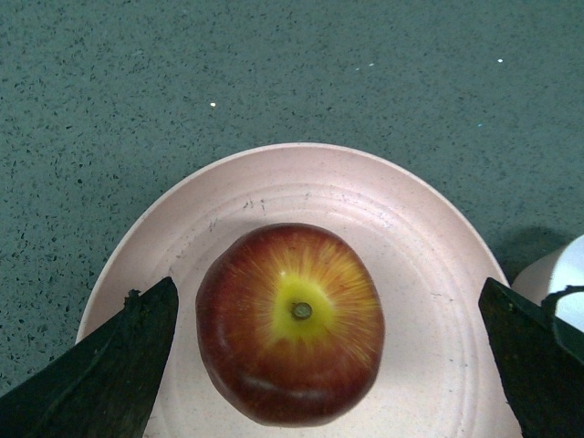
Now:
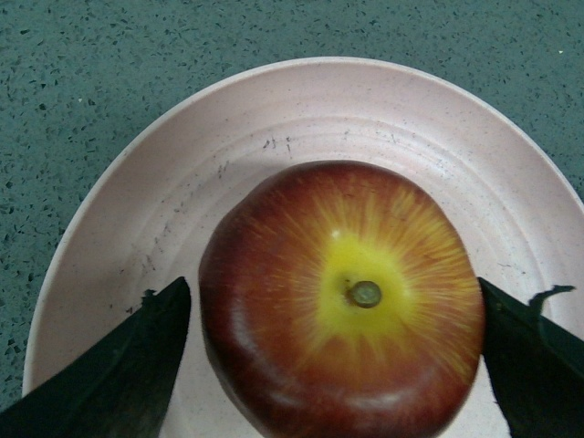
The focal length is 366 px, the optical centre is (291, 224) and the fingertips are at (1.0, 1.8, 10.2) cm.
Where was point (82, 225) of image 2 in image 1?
[111, 269]
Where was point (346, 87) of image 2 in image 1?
[304, 162]
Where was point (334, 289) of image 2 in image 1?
[283, 308]
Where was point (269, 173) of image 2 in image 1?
[247, 228]
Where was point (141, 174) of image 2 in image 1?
[153, 231]
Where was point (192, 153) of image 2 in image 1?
[190, 214]
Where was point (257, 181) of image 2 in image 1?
[238, 233]
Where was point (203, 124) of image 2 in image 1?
[197, 193]
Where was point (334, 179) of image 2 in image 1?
[284, 237]
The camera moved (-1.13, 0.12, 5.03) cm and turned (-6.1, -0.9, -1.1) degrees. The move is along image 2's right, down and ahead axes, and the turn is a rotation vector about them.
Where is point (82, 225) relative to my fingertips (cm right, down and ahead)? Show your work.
Same point in image 1: (111, 269)
Lens distortion: small
Without the rotation = (111, 269) rotated by (6.1, 0.9, 1.1) degrees = (119, 226)
Parallax in x = 119 − 82 = 37 px
Pixels from centre = 119 − 291 = -172 px
Depth = (focal length × move right − pixels from centre × move ahead) / parallax = (366 × (-1.13) − (-172) × 5.03) / 37 = (-413.58 − (-865.16)) / 37 = 451.58 / 37 = 12.2 cm
Right of the camera = (x − centre x) × depth / focal length = (82 − 291) × 12.2 / 366 = -7.0 cm
Down from the camera = (y − centre y) × depth / focal length = (225 − 224) × 12.2 / 366 = 0.0 cm
Offset = (right, down, depth) − fingertips = (-7.0, 0.0, 12.2) − (1.0, 1.8, 10.2) = (-8.0, -1.8, 2.0) cm
Between the fingers? no
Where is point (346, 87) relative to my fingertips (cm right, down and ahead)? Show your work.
Same point in image 1: (304, 162)
Lens distortion: small
Without the rotation = (304, 162) rotated by (6.1, 0.9, 1.1) degrees = (312, 121)
Parallax in x = 312 − 346 = -34 px
Pixels from centre = 312 − 291 = 21 px
Depth = (focal length × move right − pixels from centre × move ahead) / parallax = (366 × (-1.13) − 21 × 5.03) / (-34) = (-413.58 − 105.63) / (-34) = -519.21 / (-34) = 15.3 cm
Right of the camera = (x − centre x) × depth / focal length = (346 − 291) × 15.3 / 366 = 2.3 cm
Down from the camera = (y − centre y) × depth / focal length = (87 − 224) × 15.3 / 366 = -5.7 cm
Offset = (right, down, depth) − fingertips = (2.3, -5.7, 15.3) − (1.0, 1.8, 10.2) = (1.3, -7.5, 5.1) cm
Between the fingers? no
